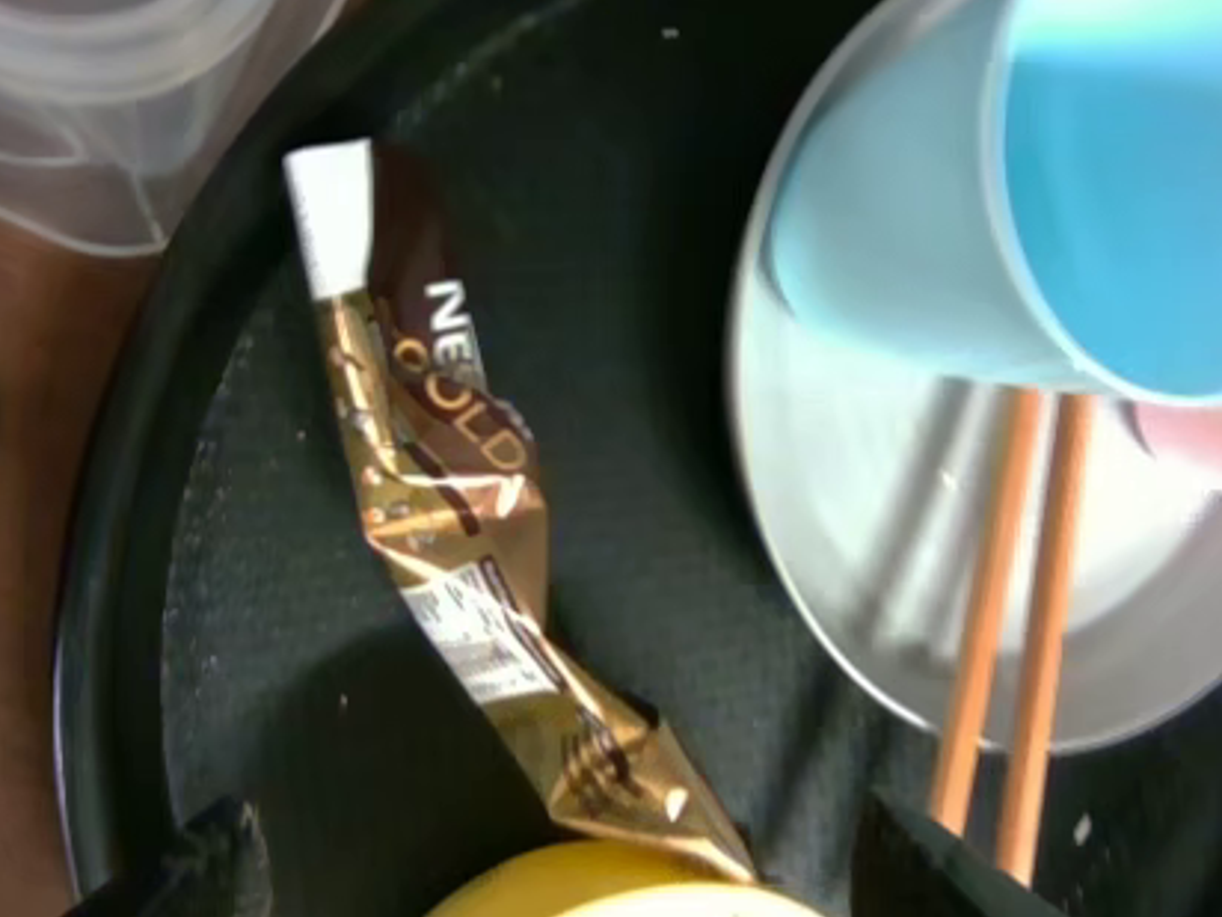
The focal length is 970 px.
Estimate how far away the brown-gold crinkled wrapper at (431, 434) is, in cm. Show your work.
Real size ~ 14.7 cm
Edge pixels: (297, 153), (625, 838)
Size in pixels = sqrt((625 - 297)**2 + (838 - 153)**2) = 759 px
Depth = focal length * real size / size in pixels = 970 * 14.7 / 759 = 18.8 cm
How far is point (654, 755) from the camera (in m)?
0.20
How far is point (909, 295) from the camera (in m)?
0.16
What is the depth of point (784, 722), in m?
0.23
